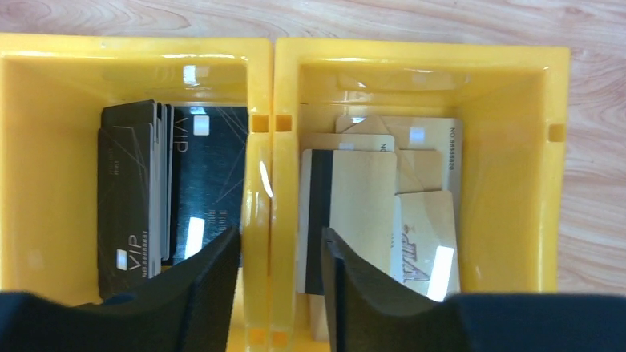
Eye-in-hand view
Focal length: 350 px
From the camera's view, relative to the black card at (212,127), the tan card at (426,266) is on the right.
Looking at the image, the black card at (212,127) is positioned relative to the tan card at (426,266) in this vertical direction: up.
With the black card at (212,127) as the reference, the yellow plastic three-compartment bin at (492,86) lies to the right in the picture.
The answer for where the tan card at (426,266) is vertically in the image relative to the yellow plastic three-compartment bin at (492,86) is down.
